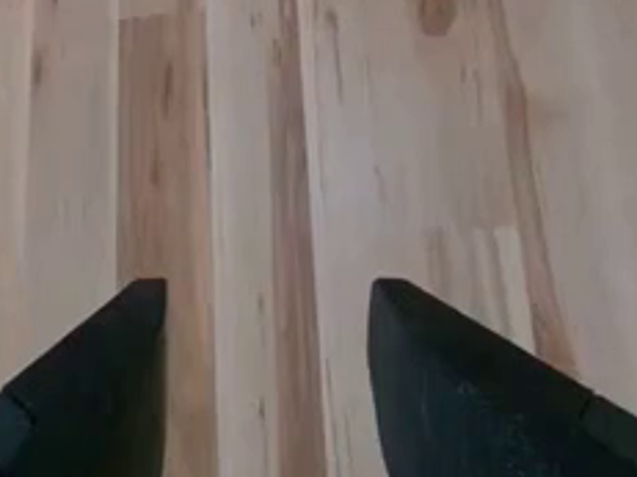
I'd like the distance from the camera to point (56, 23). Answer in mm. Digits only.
430

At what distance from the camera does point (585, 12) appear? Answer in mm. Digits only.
426

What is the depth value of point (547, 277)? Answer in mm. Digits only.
395

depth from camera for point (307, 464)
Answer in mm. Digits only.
376

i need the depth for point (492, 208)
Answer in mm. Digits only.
403

